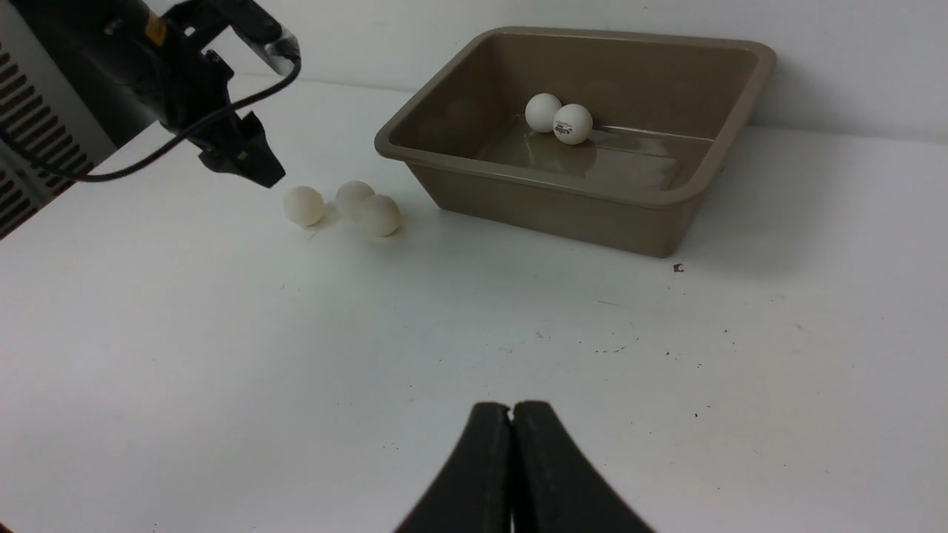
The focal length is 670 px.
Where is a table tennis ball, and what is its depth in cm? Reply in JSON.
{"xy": [544, 104], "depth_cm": 70.1}
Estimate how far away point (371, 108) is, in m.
0.85
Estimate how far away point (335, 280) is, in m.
0.63
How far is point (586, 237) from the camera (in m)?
0.58
